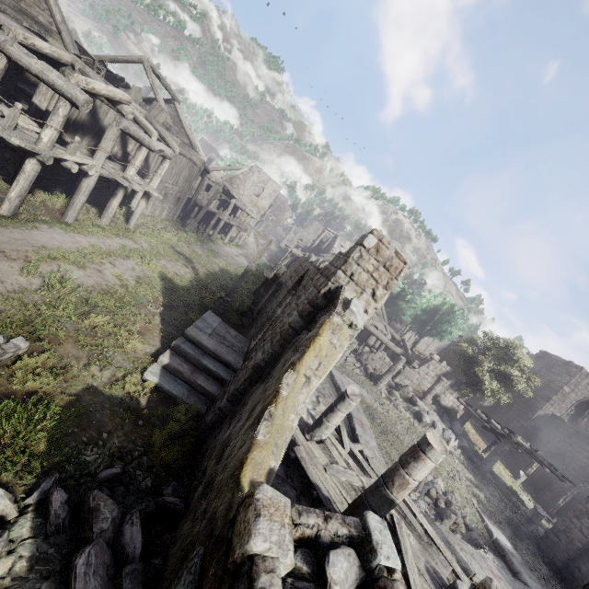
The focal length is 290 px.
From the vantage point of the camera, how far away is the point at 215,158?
7775cm

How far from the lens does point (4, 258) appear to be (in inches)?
321

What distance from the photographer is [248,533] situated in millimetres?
2488

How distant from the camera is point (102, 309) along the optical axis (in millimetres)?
9344

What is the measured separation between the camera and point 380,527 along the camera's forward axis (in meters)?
2.97

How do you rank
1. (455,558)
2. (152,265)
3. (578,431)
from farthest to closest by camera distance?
(578,431), (152,265), (455,558)

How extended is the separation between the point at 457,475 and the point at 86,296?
63.7ft

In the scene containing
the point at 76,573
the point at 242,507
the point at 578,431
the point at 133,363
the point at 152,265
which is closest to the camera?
the point at 242,507

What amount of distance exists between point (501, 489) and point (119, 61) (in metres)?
37.8

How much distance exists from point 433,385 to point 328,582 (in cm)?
2127

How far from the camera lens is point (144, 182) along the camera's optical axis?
52.7 ft

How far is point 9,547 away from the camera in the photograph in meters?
4.04

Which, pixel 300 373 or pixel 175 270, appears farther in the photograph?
pixel 175 270

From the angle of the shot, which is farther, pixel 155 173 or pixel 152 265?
pixel 155 173

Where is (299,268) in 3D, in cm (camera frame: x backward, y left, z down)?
(-1470, -25, -131)

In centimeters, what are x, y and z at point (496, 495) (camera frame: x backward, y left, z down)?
(-1738, -1192, 1186)

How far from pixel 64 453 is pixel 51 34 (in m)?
15.3

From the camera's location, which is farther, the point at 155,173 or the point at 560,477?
the point at 560,477

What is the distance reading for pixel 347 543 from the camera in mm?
2898

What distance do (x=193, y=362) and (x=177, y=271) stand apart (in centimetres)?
767

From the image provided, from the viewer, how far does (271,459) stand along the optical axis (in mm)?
5102

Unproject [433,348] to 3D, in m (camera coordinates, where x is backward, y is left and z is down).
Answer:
(-53.91, -25.52, 9.85)

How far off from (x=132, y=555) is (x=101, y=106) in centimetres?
1662
